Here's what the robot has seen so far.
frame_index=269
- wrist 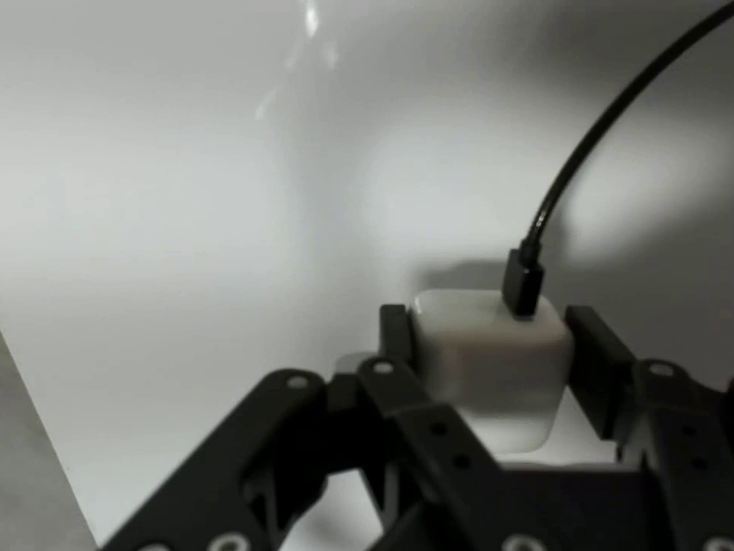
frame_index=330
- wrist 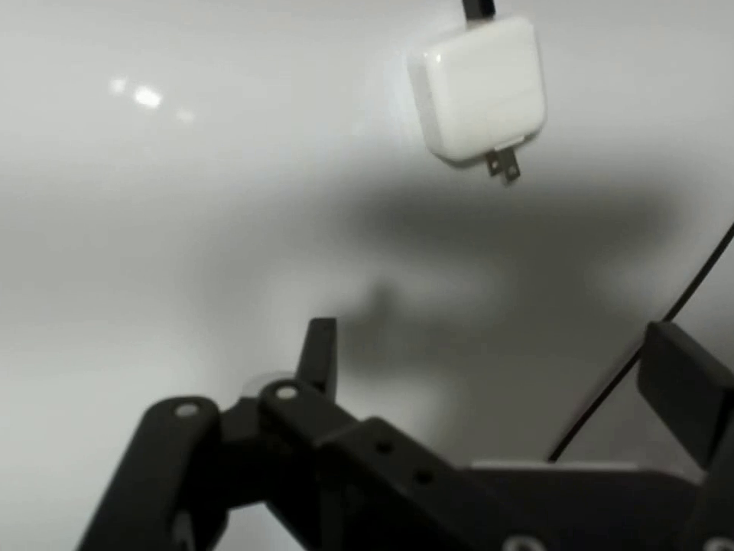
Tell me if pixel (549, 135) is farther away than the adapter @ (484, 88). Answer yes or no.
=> yes
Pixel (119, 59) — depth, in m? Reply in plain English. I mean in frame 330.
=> 0.195 metres, roughly.
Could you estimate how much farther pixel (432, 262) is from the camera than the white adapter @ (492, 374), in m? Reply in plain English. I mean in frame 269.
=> Estimated 0.044 metres.
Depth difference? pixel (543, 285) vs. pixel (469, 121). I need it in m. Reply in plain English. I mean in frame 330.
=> About 0.072 metres.
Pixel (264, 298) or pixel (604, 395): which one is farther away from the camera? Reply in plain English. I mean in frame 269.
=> pixel (264, 298)
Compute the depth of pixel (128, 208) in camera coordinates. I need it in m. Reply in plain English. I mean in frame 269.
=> It's about 0.186 metres away.
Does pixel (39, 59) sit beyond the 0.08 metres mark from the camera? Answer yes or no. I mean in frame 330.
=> yes
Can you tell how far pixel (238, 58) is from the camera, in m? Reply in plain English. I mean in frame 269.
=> I'd say 0.164 metres.
